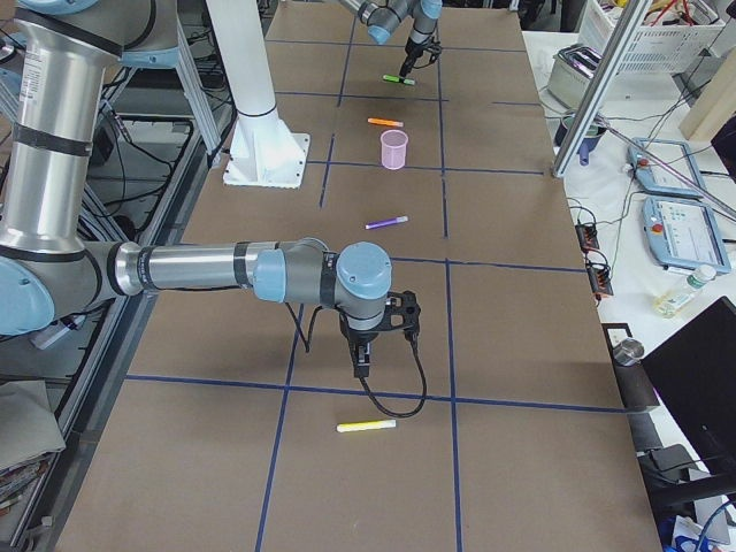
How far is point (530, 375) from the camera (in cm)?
104.2
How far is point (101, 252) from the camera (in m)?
0.709
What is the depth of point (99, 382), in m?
1.875
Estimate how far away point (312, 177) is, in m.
1.444
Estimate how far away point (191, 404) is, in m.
1.003
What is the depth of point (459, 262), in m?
1.238
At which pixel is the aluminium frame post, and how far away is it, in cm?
(607, 76), 112.9 cm
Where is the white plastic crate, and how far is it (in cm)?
(672, 36), 184.4 cm
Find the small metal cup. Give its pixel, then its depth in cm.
(628, 352), 108.8 cm
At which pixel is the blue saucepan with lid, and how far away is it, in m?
(597, 127), 1.625 m
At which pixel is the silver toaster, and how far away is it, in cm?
(573, 67), 177.0 cm
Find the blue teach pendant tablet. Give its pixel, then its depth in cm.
(664, 170), 148.2 cm
